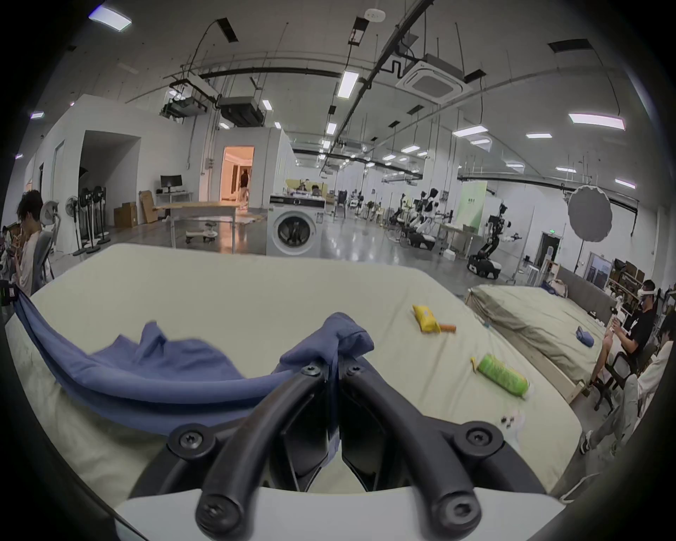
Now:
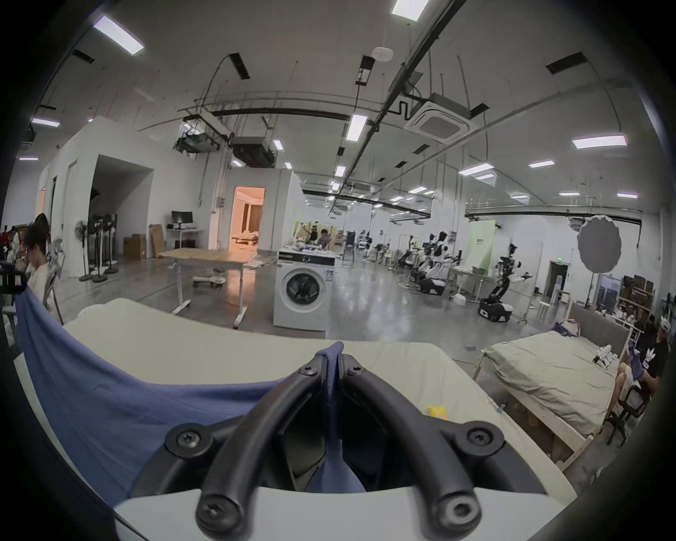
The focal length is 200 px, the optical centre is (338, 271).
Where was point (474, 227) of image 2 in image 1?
[465, 187]
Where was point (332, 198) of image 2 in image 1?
[323, 156]
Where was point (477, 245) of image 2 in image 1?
[469, 205]
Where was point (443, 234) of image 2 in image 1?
[434, 190]
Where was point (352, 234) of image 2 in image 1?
[343, 193]
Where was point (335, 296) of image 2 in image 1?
[326, 247]
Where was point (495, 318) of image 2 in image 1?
[484, 274]
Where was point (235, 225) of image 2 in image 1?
[225, 187]
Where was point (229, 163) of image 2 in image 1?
[217, 125]
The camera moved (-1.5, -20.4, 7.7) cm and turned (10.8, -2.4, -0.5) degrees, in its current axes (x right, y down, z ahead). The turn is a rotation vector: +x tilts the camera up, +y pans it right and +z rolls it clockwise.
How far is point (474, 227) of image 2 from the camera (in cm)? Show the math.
Same point in image 1: (465, 187)
Lens distortion: too large to triangulate
Depth ≈ 470.8 cm
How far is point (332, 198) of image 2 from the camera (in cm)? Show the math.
Same point in image 1: (323, 156)
Lens distortion: too large to triangulate
Depth ≈ 841.1 cm
